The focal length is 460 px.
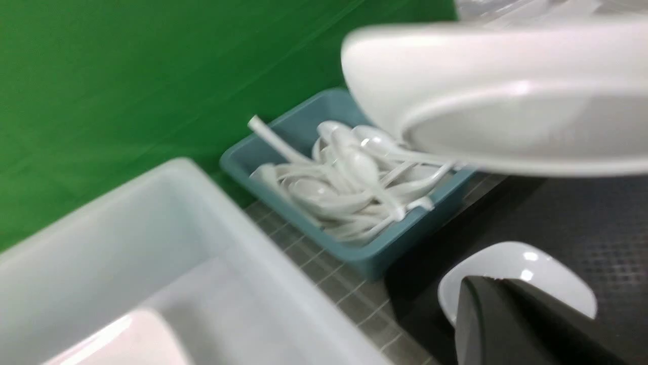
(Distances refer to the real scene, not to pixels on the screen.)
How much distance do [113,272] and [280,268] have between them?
27.6 cm

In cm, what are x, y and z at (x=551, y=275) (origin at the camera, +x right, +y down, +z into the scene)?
(22.3, 8.6, 45.5)

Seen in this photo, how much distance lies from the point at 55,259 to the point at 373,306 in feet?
1.168

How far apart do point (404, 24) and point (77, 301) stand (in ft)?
2.076

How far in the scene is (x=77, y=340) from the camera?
56.2 cm

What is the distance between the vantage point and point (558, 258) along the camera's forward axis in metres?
0.493

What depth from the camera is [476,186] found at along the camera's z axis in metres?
0.604

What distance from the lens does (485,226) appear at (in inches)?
21.58

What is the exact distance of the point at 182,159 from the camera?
0.556 metres

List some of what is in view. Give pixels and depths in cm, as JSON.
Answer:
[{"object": "dish", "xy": [547, 274], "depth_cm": 45.8}]

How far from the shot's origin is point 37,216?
534 millimetres

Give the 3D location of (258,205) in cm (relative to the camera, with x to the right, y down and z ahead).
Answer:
(-10.1, 2.6, 68.3)

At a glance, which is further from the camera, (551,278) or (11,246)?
(11,246)

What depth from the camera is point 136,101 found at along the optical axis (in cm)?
55.2

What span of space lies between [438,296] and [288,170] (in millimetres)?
261

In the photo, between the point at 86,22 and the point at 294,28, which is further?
the point at 294,28

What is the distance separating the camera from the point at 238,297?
555mm

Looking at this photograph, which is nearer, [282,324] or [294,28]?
[282,324]
